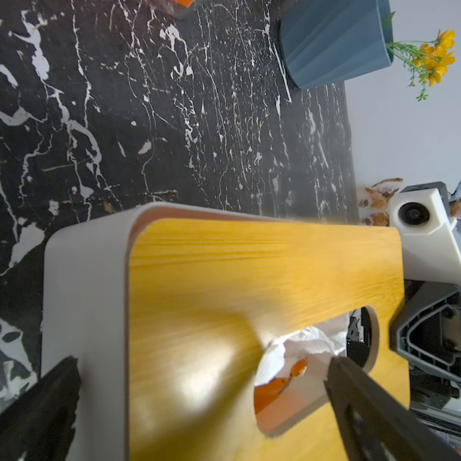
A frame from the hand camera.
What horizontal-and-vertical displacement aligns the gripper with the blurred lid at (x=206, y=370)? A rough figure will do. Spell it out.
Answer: Left one millimetre and up eleven millimetres
